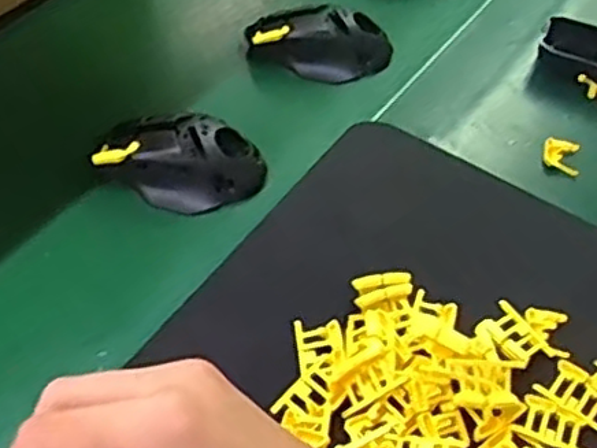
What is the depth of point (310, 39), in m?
0.63
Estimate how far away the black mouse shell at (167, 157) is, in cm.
55.1
